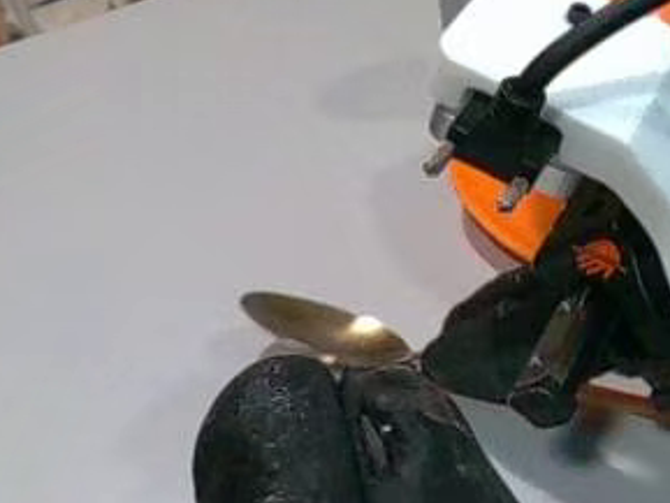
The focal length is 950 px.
Depth to point (446, 267), please.
[A] 23.2 centimeters
[B] 14.3 centimeters
[C] 60.7 centimeters
[D] 37.5 centimeters
Answer: [D]
Does point (492, 137) lie beyond 11 centimeters of the camera?
[A] No
[B] Yes
Answer: [B]
Compare the depth of point (552, 362) and point (242, 346). Which is farther?
[A] point (552, 362)
[B] point (242, 346)
Answer: [B]
what depth is point (573, 1) at
[A] 20.7 centimeters
[B] 13.0 centimeters
Answer: [A]
What distance is point (548, 302) from the camera at?
[A] 23.0 centimeters
[B] 11.5 centimeters
[C] 45.9 centimeters
[D] 5.8 centimeters
Answer: [A]
Between point (552, 362) and point (242, 346), how far is it?
[A] 31.6 centimeters
[B] 8.2 centimeters
[C] 16.1 centimeters
[D] 4.1 centimeters
Answer: [C]
Quick one: depth of point (541, 279)?
[A] 23.0 centimeters
[B] 11.3 centimeters
Answer: [A]
how far point (541, 279) from point (548, 302)
Give it in centimetres.
Answer: 0.6 centimeters.
